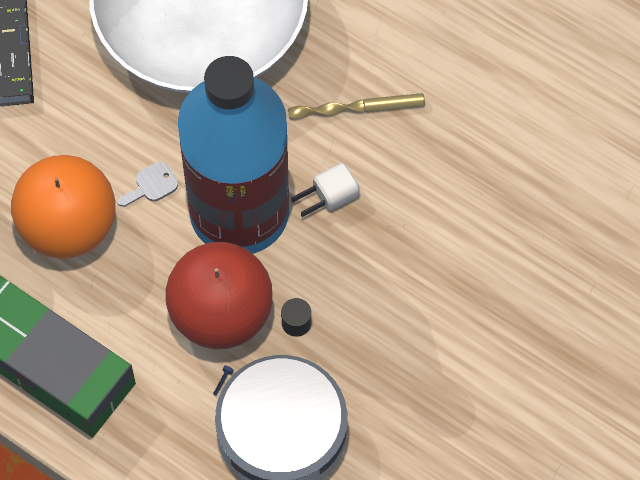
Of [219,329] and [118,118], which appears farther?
[118,118]

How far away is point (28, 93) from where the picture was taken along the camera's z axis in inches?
58.32

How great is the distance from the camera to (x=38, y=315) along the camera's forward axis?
1.389 m

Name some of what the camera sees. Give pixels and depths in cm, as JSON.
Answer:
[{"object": "bottle", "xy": [235, 157], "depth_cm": 132.0}, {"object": "can", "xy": [281, 420], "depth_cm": 136.1}]

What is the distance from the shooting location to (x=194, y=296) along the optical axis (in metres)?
1.368

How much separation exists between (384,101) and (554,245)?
15.6cm

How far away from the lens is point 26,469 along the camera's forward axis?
2.128 m

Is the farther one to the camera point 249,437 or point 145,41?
point 145,41

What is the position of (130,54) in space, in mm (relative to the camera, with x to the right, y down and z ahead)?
(-133, -130, 1491)

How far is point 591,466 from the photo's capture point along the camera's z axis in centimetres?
138.6

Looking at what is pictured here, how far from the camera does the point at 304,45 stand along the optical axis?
1.513m

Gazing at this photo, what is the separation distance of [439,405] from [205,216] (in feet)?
0.650

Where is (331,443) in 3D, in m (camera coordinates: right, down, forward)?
(0.007, 0.129, 1.355)

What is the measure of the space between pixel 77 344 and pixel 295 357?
5.57 inches

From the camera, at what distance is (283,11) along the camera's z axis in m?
1.506

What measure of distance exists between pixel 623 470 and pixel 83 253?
15.10 inches

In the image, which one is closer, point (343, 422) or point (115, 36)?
point (343, 422)

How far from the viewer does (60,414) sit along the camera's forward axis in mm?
1396
